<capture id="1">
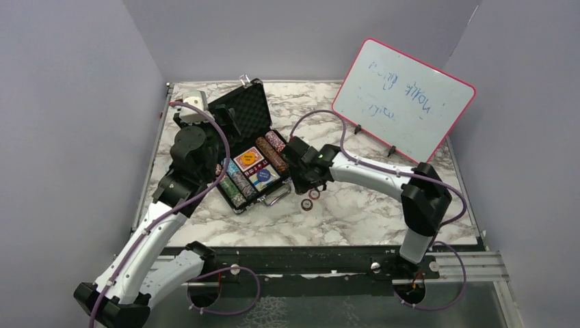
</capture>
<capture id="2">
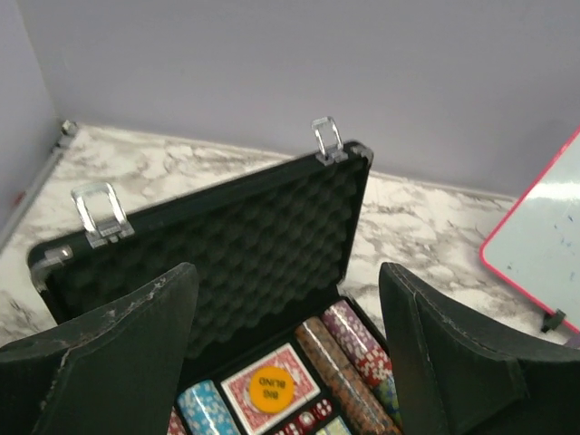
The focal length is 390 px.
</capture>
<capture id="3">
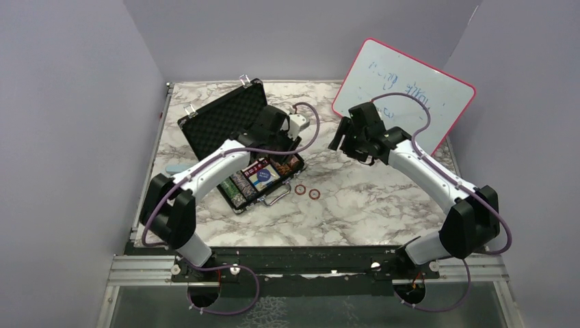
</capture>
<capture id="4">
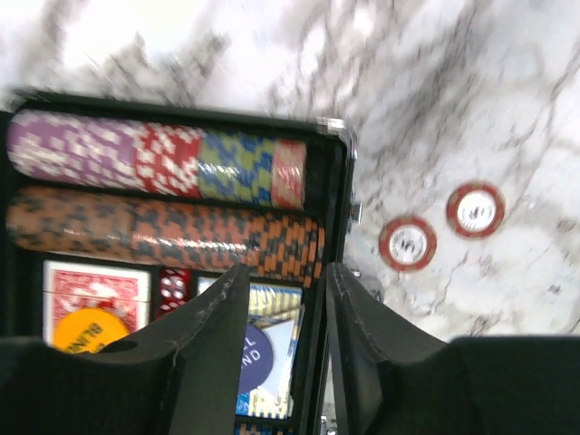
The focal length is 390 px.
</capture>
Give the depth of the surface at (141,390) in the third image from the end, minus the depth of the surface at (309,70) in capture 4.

-15.9 cm.

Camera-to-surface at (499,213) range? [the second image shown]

~71.6 cm.

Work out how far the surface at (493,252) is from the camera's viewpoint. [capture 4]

~26.7 cm.

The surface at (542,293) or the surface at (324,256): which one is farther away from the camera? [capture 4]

The surface at (542,293).

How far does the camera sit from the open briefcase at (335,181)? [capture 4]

~22.9 cm.

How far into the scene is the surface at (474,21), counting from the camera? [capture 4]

~24.8 cm.

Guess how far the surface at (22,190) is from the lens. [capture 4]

~23.4 cm.

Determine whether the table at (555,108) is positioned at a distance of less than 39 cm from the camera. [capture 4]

Yes.

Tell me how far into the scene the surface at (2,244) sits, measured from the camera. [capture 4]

~23.5 cm.

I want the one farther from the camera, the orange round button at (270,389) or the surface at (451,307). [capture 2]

The orange round button at (270,389).

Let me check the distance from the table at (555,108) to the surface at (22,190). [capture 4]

~33.9 cm.

